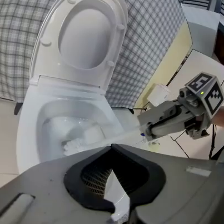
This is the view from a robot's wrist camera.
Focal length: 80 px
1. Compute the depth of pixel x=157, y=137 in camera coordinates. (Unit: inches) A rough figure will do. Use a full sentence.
From where the picture was taken, pixel x=157, y=137 is about 7 inches away.
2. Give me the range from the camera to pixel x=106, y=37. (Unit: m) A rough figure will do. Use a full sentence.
From where the picture was taken, pixel x=106, y=37 is about 0.31 metres away.
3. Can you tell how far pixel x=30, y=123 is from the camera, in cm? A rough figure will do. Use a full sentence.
The depth of pixel x=30, y=123 is 17 centimetres.
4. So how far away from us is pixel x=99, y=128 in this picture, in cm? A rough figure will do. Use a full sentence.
From where the picture was taken, pixel x=99, y=128 is about 42 centimetres away.
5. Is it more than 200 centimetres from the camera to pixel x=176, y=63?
No.
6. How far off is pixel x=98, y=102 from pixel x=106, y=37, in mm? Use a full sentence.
From pixel x=106, y=37 to pixel x=98, y=102 it is 326 millimetres.
